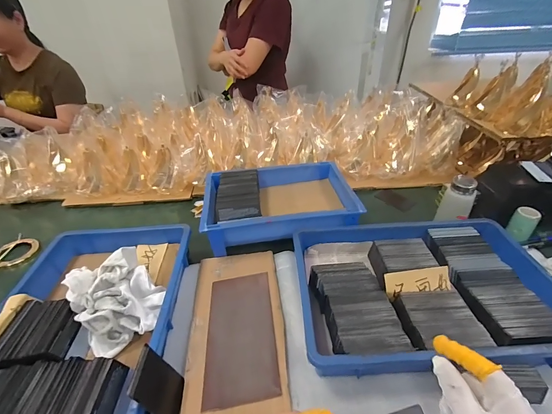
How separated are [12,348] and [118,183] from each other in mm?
452

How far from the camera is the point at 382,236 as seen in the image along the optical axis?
53.1cm

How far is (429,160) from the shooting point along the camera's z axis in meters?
0.73

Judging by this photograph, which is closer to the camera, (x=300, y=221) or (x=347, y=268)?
(x=347, y=268)

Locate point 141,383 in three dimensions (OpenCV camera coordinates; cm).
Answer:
(-15.2, 20.0, 32.4)

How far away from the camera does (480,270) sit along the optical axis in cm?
44.1

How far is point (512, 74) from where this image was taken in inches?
29.10

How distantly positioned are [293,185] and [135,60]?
1178mm

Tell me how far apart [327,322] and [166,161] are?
517mm

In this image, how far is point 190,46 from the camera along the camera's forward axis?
1623 mm

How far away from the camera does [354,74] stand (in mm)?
1331

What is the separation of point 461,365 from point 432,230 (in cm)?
29.3

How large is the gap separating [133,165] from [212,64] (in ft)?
2.28

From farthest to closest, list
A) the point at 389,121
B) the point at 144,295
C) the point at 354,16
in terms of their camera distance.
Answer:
the point at 354,16, the point at 389,121, the point at 144,295

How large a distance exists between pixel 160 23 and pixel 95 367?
1466 mm

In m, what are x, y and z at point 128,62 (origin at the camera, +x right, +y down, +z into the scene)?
(-0.700, -0.688, 1.365)

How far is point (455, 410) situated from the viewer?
25.2 centimetres

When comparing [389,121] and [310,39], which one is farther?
[310,39]

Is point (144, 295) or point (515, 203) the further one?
point (515, 203)

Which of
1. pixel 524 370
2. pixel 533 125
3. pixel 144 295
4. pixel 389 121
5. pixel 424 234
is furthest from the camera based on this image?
pixel 389 121

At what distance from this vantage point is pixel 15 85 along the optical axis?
45.69 inches

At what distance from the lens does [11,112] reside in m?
1.06

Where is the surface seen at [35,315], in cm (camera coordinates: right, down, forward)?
(-33.8, 15.2, 40.3)
